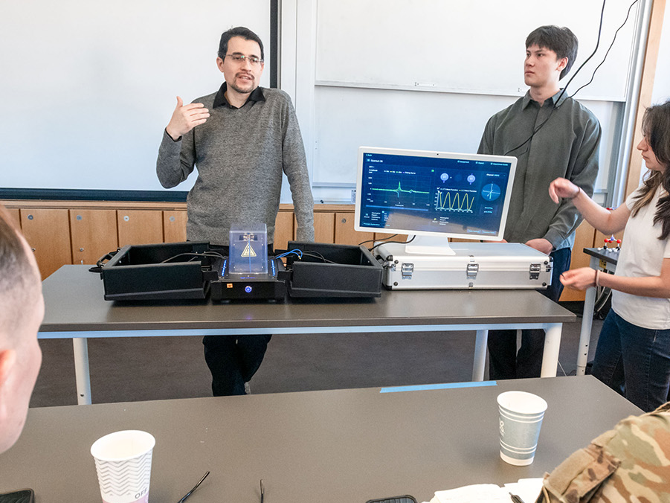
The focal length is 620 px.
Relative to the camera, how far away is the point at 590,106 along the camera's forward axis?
4.73m

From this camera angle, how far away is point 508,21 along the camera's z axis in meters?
4.39

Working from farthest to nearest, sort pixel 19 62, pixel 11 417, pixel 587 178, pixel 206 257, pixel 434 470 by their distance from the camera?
pixel 19 62
pixel 587 178
pixel 206 257
pixel 434 470
pixel 11 417

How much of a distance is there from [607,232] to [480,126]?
7.78 ft

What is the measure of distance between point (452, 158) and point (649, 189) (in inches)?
25.7

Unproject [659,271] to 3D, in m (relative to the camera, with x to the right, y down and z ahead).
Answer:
(1.03, 0.06, 1.92)

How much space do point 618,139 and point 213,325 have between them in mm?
4064

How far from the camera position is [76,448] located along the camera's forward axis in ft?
3.98

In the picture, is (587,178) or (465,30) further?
(465,30)

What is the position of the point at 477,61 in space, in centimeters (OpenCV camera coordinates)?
(103, -136, 445)

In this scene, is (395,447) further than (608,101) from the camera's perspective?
No

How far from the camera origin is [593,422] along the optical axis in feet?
4.45

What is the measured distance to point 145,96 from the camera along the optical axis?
4185 millimetres

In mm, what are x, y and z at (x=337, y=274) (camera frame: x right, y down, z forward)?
(15, 77, 2053)

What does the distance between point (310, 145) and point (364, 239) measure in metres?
0.78

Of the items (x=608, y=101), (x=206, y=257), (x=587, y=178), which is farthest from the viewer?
(x=608, y=101)

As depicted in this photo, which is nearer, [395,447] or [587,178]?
[395,447]

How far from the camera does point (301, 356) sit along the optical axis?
3.68 meters

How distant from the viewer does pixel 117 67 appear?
13.5 ft

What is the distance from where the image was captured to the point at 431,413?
1.38m

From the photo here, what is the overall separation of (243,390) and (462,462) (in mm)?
1593

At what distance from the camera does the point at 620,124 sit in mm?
4793

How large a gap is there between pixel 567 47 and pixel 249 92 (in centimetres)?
136
